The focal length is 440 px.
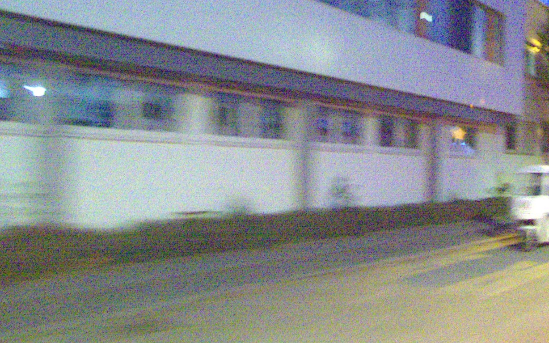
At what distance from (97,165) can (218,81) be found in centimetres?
305

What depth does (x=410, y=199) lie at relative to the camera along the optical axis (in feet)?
45.7

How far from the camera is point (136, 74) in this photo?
28.3 feet

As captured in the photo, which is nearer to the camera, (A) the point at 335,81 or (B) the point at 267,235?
(B) the point at 267,235

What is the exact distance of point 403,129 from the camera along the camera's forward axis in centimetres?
1519

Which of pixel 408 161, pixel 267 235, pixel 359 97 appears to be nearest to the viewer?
pixel 267 235

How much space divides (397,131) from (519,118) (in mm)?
8321

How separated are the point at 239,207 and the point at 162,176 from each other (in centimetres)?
167

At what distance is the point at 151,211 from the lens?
8.80m

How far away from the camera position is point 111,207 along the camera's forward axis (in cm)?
834

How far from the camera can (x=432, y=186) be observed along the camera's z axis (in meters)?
14.1

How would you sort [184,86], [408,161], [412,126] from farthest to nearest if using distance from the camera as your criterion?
[412,126]
[408,161]
[184,86]

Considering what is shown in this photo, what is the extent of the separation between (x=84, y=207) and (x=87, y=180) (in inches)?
17.9

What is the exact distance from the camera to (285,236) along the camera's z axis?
815 centimetres

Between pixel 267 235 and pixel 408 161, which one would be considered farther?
pixel 408 161

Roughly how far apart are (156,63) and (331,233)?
4529mm

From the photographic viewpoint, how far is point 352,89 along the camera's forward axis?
11052 mm

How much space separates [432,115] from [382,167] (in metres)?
2.70

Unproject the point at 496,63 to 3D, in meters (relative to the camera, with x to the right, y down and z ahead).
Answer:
(7.85, -3.65, 15.31)

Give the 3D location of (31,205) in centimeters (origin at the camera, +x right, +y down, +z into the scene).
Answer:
(-404, 54, 755)

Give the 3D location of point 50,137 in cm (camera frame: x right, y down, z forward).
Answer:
(-357, -52, 725)

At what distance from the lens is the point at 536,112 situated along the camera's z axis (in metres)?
19.6
